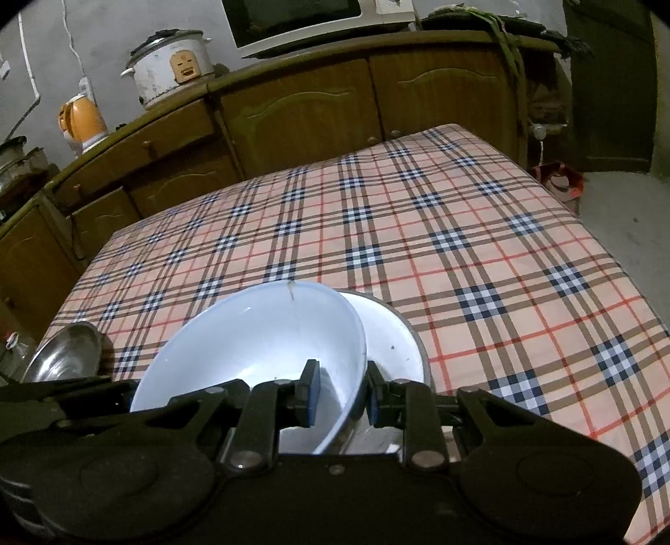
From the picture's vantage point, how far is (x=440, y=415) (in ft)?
0.270

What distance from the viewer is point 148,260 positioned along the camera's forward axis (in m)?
0.491

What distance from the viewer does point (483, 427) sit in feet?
0.210

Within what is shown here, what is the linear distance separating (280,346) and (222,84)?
0.719 metres

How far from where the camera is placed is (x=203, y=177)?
2.520ft

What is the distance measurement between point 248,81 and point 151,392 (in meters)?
0.727

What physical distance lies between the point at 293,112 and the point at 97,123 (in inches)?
30.64

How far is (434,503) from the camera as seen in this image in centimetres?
4.3

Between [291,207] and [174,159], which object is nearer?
[291,207]

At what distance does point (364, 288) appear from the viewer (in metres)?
0.313

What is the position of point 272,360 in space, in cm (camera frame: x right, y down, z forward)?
(-3.7, 3.9, 17.3)

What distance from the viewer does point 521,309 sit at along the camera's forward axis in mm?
243

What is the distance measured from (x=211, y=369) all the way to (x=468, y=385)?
18.0 cm

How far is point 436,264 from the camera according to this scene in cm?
31.3

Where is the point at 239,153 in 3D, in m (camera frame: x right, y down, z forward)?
(-0.253, -0.359, 0.727)

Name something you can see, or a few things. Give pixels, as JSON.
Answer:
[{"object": "steel dish", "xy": [67, 352]}]

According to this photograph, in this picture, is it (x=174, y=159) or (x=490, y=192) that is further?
(x=174, y=159)

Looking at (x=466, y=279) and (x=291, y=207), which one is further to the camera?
(x=291, y=207)
